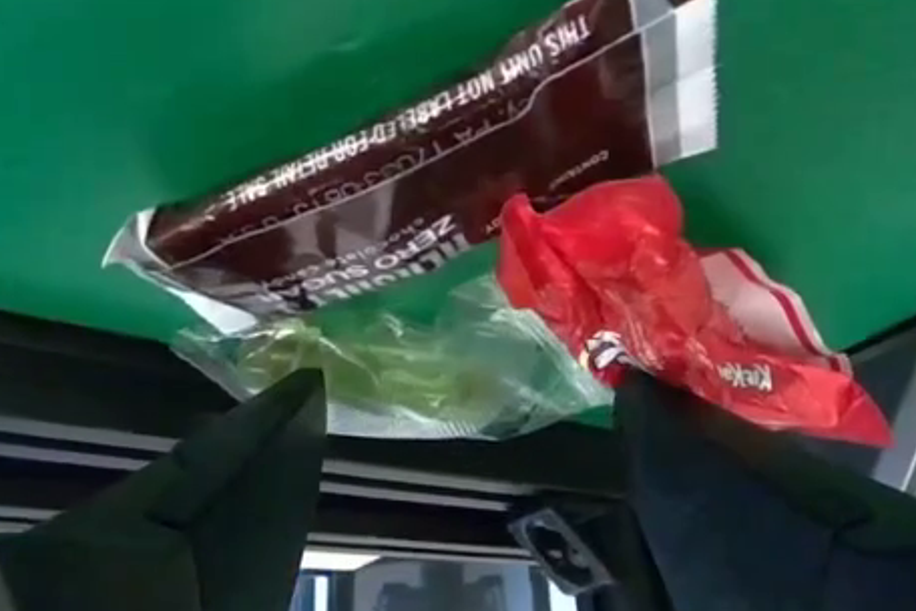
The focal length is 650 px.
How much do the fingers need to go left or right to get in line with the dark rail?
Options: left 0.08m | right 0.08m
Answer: left 0.08m
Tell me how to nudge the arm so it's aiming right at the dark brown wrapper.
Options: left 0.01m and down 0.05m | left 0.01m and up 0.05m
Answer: left 0.01m and up 0.05m
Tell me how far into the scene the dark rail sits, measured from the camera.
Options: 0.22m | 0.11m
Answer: 0.11m
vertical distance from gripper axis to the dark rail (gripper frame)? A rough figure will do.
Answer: Up 0.01m
